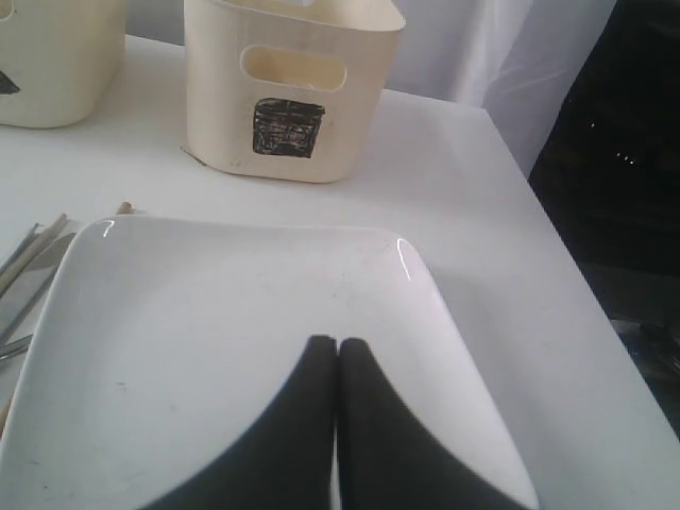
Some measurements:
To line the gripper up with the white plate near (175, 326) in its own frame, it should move 9.9 centimetres to the left and 9.7 centimetres down.
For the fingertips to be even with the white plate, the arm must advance 18.7 centimetres.
